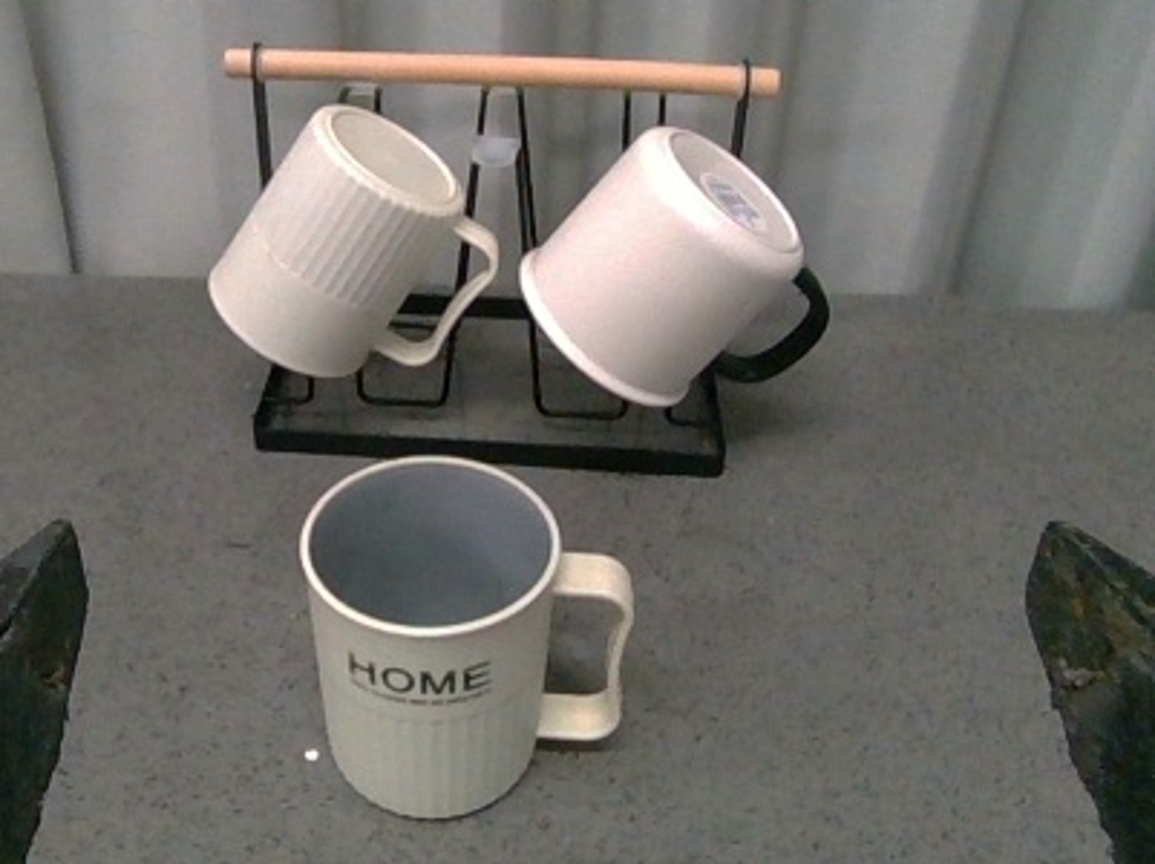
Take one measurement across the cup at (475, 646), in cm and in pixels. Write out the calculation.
Actual size ≈ 11.7 cm
Endpoints: (445, 456), (500, 797)
Size in pixels = √((500 − 445)² + (797 − 456)²) = 345 px
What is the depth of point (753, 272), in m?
0.456
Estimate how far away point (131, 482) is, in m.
0.541
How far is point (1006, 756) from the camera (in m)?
0.411
